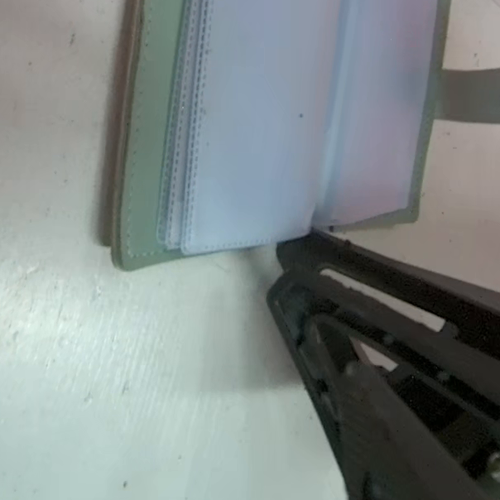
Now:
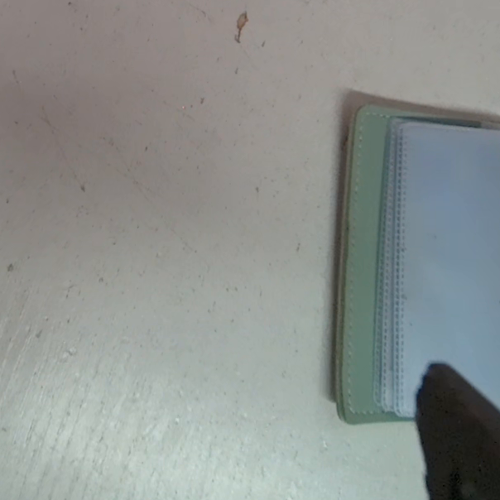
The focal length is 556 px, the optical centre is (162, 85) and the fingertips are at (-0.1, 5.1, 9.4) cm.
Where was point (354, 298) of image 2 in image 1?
[143, 114]
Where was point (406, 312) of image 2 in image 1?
[204, 129]
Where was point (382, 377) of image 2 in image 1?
[168, 210]
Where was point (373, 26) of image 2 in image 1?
out of view
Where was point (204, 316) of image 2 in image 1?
out of view
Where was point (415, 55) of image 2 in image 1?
out of view
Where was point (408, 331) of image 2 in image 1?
[203, 152]
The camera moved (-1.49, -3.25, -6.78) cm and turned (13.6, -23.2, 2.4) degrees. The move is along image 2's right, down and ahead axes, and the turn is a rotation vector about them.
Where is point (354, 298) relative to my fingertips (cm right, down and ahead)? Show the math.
In image 1: (143, 114)
Lens distortion: small, but non-square pixels can throw off triangulation
Estimated depth ≈ 20.4 cm
Right of the camera ≈ 7.1 cm
Down from the camera ≈ 7.3 cm
Offset = (right, down, depth) - fingertips = (7.1, 7.3, 20.4) - (-0.1, 5.1, 9.4) = (7.2, 2.2, 11.0) cm
Between the fingers? no
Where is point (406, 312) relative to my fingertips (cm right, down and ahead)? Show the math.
In image 1: (204, 129)
Lens distortion: small
Corrected for the turn = (204, 129) rotated by (-13.6, 23.2, -2.4) degrees = (468, 276)
Parallax in x = 468 - 406 = 62 px
Pixels from centre = 468 - 162 = 306 px
Depth = (focal length × move right - pixels from centre × move ahead) / parallax = (556 × (-1.49) - 306 × (-6.78)) / 62 = (-828.44 - (-2074.68)) / 62 = 1246.24 / 62 = 20.1 cm
Right of the camera ≈ 8.8 cm
Down from the camera ≈ 7.7 cm
Offset = (right, down, depth) - fingertips = (8.8, 7.7, 20.1) - (-0.1, 5.1, 9.4) = (8.9, 2.6, 10.7) cm
Between the fingers? no
